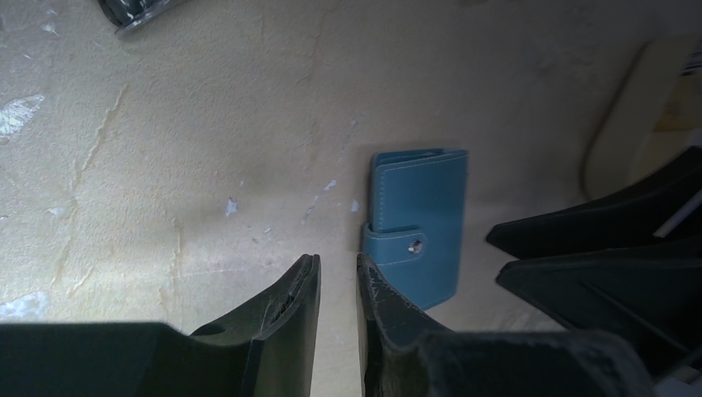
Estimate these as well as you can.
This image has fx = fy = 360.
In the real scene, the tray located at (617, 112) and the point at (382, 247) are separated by 29.8 cm, point to point.
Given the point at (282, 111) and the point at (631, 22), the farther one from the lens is the point at (631, 22).
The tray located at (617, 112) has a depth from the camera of 34.1 cm.
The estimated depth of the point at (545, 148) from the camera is 30.7 cm.
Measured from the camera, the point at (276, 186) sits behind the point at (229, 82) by 2.4 cm.
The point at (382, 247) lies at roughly 20.3 cm from the camera.
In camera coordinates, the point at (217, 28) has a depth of 14.7 cm.
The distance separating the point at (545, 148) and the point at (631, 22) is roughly 16.5 cm.
